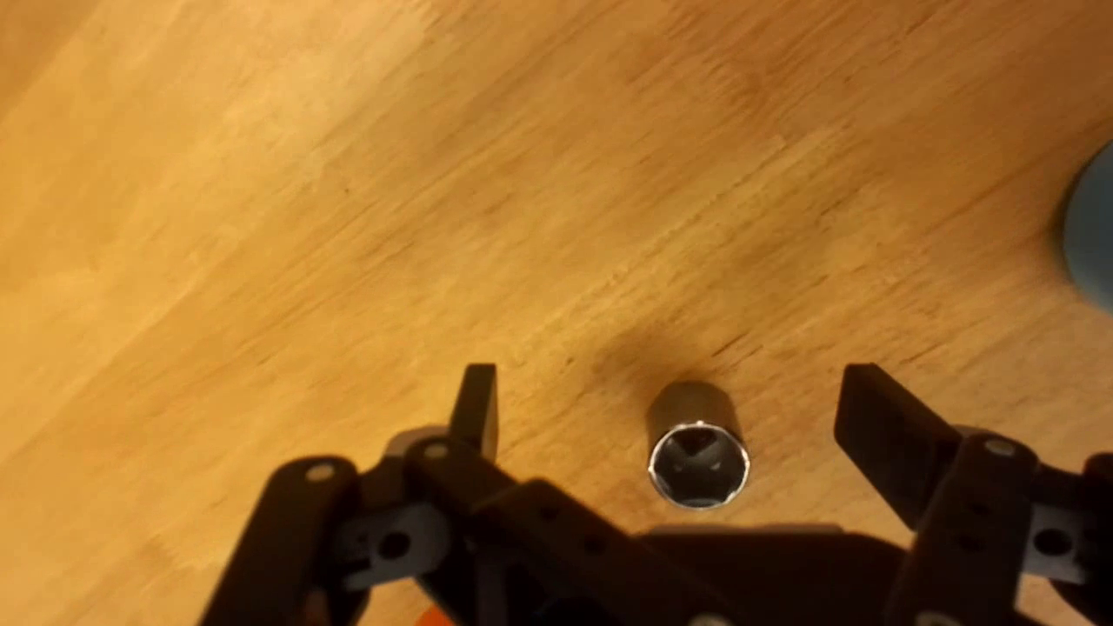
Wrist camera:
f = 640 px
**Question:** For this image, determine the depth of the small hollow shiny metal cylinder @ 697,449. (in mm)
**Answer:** roughly 186 millimetres

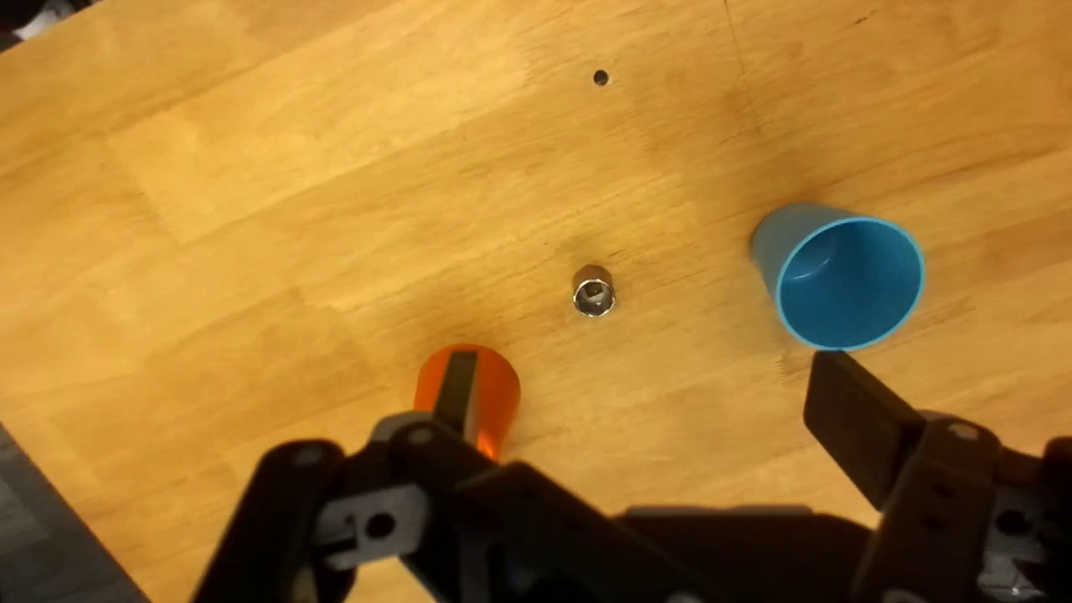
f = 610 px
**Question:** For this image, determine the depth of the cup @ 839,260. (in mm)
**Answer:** roughly 386 millimetres

